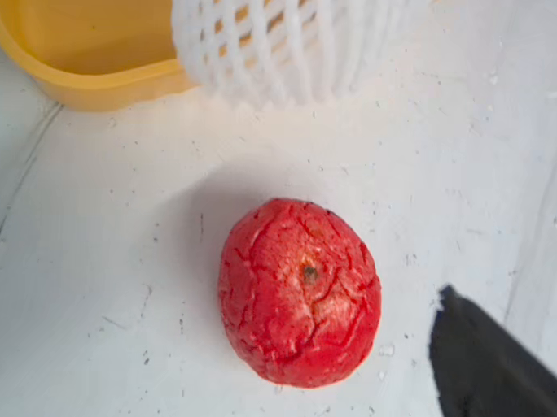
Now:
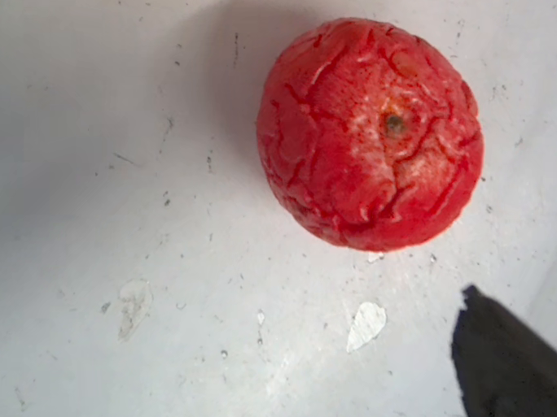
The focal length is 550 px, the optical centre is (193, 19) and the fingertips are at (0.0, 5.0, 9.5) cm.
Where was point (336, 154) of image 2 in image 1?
[269, 297]
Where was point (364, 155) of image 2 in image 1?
[288, 297]
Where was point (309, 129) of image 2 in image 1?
[250, 279]
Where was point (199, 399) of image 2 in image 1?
out of view
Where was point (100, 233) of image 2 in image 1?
[90, 390]
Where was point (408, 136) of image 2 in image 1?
[320, 282]
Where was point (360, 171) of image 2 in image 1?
[287, 309]
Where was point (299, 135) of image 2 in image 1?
[243, 285]
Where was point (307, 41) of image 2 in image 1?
[250, 215]
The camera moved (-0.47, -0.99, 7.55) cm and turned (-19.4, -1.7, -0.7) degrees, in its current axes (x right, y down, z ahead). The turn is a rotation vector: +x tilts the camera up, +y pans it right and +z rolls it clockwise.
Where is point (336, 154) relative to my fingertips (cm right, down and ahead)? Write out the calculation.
Same point in image 1: (269, 297)
Lens distortion: small, but non-square pixels can throw off triangulation
Estimated depth ≈ 14.8 cm
Right of the camera ≈ 3.9 cm
Down from the camera ≈ 3.4 cm
Offset = (right, down, depth) − fingertips = (3.9, 3.4, 14.8) − (0.0, 5.0, 9.5) = (3.9, -1.6, 5.3) cm
Would closing now pinch that exact spot? no
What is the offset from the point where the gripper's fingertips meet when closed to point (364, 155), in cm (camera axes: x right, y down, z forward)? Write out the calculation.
Same point in image 1: (288, 297)
Lens distortion: small
With the camera's turn undone = (288, 297) rotated by (19.4, 1.7, 0.7) degrees = (293, 92)
Parallax in x = 293 − 364 = -71 px
Pixels from centre = 293 − 193 = 100 px
Depth = (focal length × move right − pixels from centre × move ahead) / parallax = (550 × (-0.47) − 100 × 7.55) / (-71) = (-258.5 − 755) / (-71) = -1013.5 / (-71) = 14.3 cm
Right of the camera ≈ 4.4 cm
Down from the camera ≈ 3.3 cm
Offset = (right, down, depth) − fingertips = (4.4, 3.3, 14.3) − (0.0, 5.0, 9.5) = (4.4, -1.7, 4.8) cm
Would closing now pinch that exact spot? no
